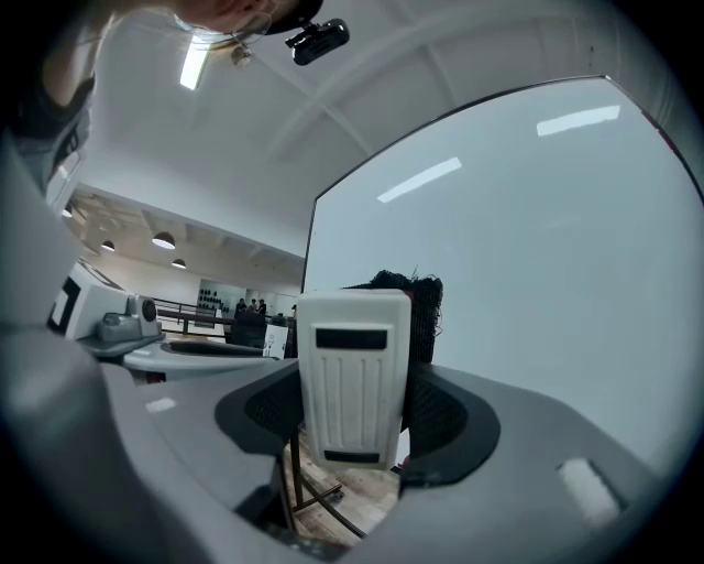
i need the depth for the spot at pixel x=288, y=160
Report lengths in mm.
Somewhere near 2515 mm.
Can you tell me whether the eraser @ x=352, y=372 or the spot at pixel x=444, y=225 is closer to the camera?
It's the eraser @ x=352, y=372.
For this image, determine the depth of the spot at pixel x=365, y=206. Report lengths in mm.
It's 526 mm away.
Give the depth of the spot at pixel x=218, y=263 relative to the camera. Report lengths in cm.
492.0 cm.
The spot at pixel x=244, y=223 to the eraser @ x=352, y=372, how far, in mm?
Straight line: 4046 mm.
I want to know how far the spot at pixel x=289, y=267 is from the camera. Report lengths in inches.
Looks like 219.0 in.
